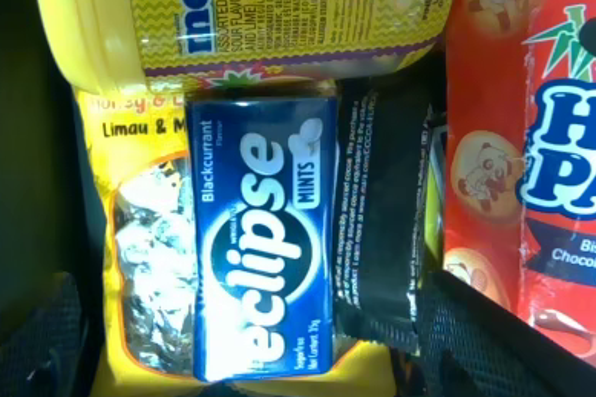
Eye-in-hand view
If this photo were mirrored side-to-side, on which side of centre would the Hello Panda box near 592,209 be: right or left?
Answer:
Left
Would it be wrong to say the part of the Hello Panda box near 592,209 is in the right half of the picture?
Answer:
No
